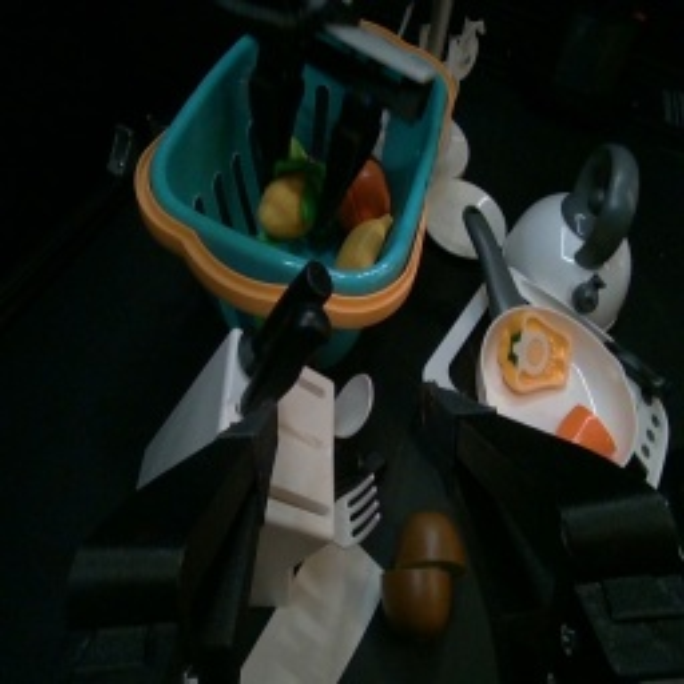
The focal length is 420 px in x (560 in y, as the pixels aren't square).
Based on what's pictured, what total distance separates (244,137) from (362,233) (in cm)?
11.7

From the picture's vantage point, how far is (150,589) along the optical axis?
0.229 ft

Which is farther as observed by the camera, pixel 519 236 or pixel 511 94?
pixel 511 94

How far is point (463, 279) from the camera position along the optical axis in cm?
41.4

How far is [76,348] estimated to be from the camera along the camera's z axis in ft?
1.107

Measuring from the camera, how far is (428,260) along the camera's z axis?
1.378 ft

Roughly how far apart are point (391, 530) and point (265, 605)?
9.3 cm

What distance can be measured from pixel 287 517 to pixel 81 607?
0.108 meters

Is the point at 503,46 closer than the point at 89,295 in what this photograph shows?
No

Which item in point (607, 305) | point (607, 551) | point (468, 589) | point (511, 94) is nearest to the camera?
point (607, 551)

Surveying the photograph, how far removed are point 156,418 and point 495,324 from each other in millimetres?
260

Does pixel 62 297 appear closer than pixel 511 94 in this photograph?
Yes

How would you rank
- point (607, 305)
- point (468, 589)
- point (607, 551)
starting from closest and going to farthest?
point (607, 551) → point (468, 589) → point (607, 305)

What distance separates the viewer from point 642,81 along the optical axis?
64.7cm

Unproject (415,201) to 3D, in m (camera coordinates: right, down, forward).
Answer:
(0.046, -0.068, 0.265)

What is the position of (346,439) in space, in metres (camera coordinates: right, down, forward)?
(0.002, 0.041, 0.242)

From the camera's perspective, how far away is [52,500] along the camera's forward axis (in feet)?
0.929

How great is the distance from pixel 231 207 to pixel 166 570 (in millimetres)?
300

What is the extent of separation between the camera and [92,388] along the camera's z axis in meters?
0.323

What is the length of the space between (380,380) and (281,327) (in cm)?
19.5

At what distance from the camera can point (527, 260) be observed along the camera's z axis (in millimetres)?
383

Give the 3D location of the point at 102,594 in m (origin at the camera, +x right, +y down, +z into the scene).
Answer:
(-0.040, 0.031, 0.070)

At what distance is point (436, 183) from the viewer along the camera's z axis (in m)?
0.465
